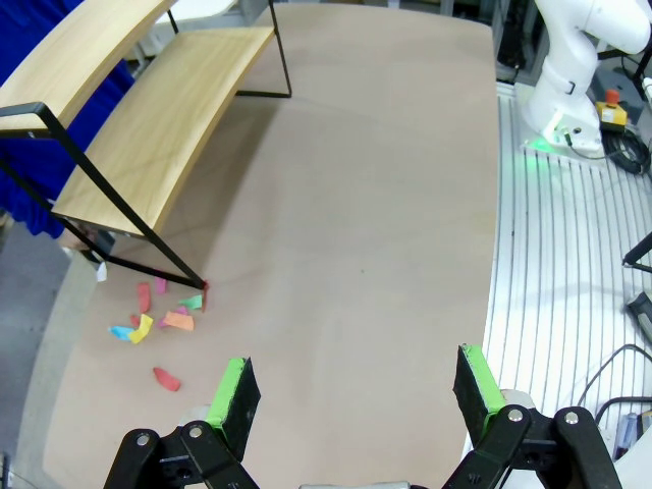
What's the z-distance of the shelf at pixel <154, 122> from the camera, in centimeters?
roughly 45.1 centimeters

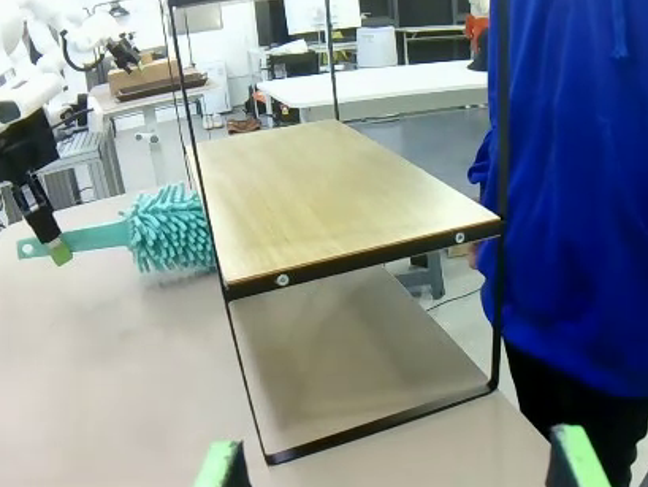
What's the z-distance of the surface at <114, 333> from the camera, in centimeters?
roughly 62.9 centimeters

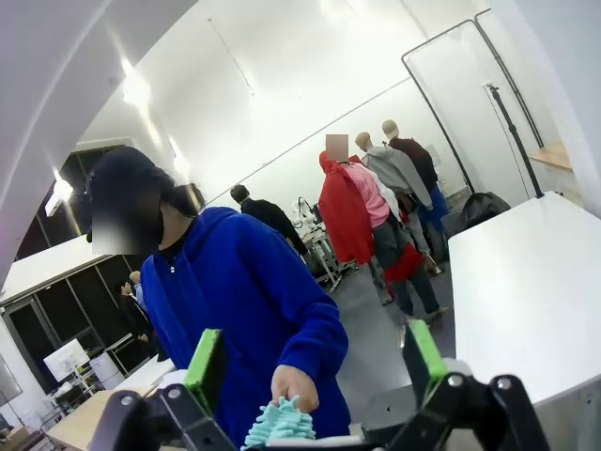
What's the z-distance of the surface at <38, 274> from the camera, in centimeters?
roughly 547.0 centimeters

